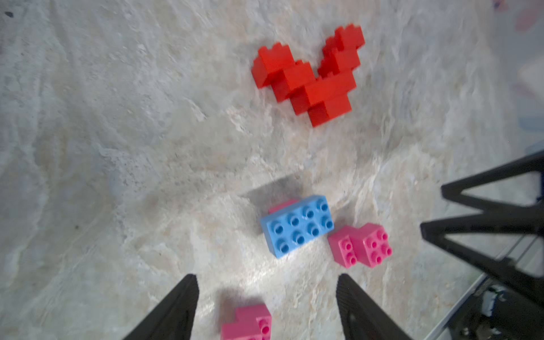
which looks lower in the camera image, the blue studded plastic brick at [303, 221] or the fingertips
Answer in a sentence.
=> In the camera image, the fingertips appear lower than the blue studded plastic brick at [303, 221].
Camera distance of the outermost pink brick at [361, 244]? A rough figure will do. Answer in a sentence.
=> From the viewpoint of this photo, the outermost pink brick at [361, 244] is 8 inches away.
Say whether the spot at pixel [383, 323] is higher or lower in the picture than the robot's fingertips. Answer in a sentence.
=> The spot at pixel [383, 323] is lower in the picture.
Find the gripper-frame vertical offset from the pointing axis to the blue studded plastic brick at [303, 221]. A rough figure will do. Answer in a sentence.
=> The TCP, moving up or down in the gripper's frame to center on the blue studded plastic brick at [303, 221], needs to go 1 inch down.
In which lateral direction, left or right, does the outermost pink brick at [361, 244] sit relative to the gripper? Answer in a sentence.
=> To reach the outermost pink brick at [361, 244], the hand has to go right.
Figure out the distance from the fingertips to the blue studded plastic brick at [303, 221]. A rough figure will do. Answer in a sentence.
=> The separation between the fingertips and the blue studded plastic brick at [303, 221] measures 3 inches.
